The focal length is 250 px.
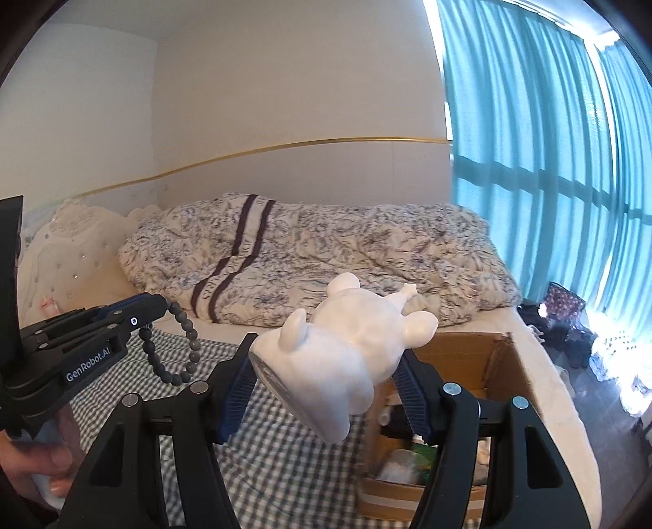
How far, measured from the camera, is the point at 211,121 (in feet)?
4.386

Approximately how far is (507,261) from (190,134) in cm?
232.6

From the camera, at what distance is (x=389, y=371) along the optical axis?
0.318 ft

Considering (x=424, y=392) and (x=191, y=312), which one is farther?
(x=191, y=312)

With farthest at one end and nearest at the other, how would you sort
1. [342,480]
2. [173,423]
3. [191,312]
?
[191,312] → [342,480] → [173,423]

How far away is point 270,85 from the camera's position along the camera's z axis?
1181 millimetres

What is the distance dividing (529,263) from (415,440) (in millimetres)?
1678

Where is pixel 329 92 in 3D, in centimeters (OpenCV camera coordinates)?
(2.4, -100.9, 114.4)

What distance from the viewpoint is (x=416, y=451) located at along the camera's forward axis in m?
0.273

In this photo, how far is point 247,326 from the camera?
0.745m

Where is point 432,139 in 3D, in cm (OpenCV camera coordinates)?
(57.4, -72.0, 112.8)

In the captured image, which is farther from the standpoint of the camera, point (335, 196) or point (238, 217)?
point (335, 196)

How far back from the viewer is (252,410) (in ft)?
1.451

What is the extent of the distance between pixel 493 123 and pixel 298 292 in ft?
4.733

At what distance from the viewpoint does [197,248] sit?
1023 millimetres

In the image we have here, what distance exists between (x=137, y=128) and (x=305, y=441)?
2209 mm

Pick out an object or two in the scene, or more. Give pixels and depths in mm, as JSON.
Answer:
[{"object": "white figurine", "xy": [346, 354], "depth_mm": 87}]

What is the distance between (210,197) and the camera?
150.9cm
